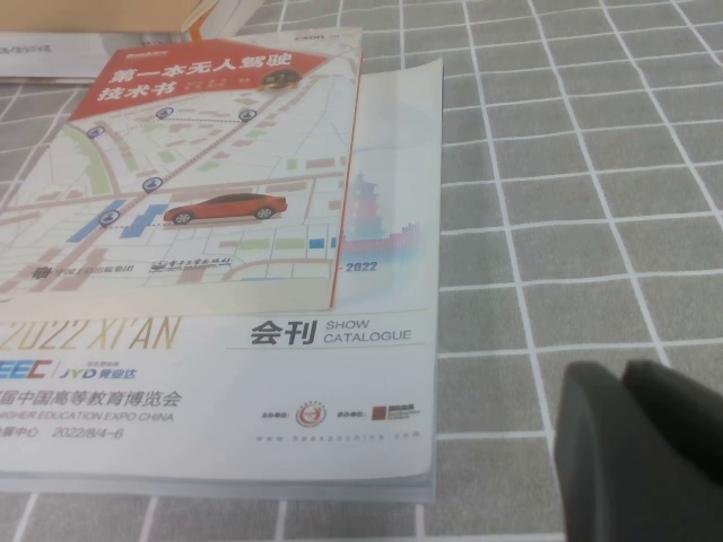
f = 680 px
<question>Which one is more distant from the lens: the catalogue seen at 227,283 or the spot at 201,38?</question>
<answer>spot at 201,38</answer>
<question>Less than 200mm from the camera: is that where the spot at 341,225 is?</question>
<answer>nope</answer>
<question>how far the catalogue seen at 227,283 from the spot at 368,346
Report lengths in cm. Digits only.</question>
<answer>7.3</answer>
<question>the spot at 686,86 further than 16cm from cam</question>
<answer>yep</answer>
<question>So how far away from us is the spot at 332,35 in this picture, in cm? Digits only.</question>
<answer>45.3</answer>
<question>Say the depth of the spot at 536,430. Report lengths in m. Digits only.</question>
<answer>0.237</answer>
